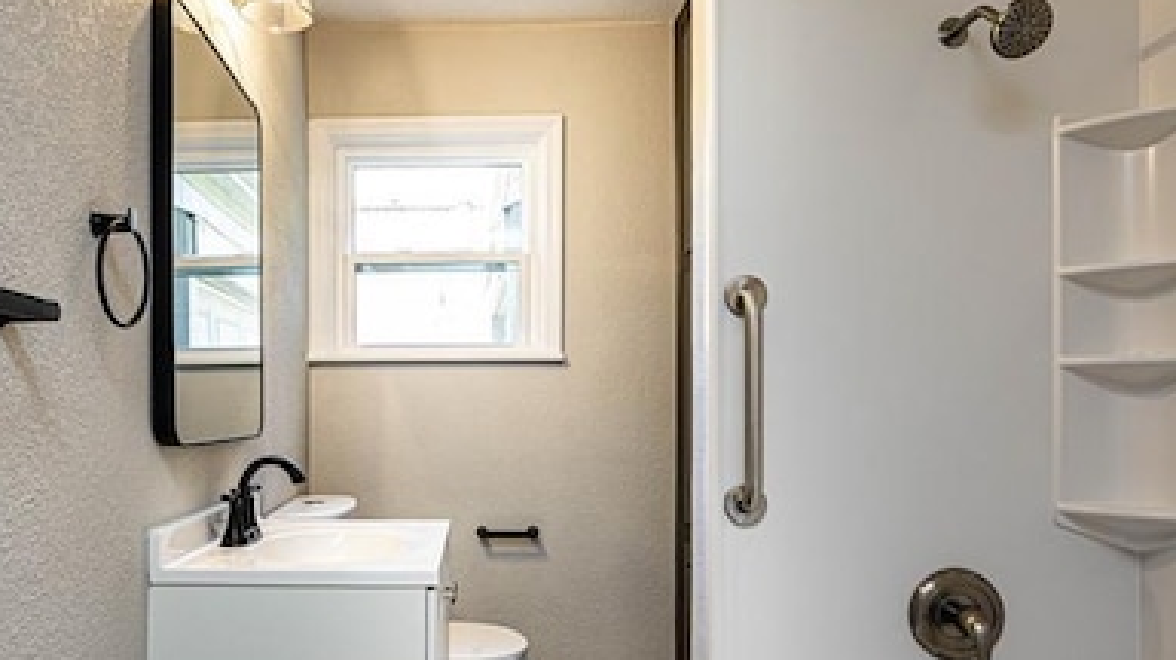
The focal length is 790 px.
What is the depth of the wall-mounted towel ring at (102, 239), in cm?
117.5
